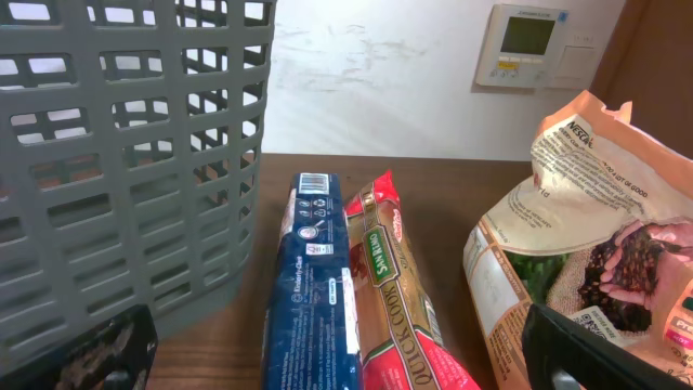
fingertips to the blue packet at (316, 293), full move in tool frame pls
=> 19 millimeters to the left, then 93 millimeters down, then 122 millimeters forward
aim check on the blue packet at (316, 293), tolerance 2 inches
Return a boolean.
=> false
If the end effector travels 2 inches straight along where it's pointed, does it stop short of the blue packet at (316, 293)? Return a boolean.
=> true
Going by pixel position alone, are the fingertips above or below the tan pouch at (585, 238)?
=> below
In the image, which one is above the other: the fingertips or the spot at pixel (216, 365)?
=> the fingertips
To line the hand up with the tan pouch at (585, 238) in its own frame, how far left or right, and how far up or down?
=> 172 millimeters to the right, then 62 millimeters down
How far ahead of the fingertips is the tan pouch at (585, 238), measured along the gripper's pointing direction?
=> ~143 millimeters
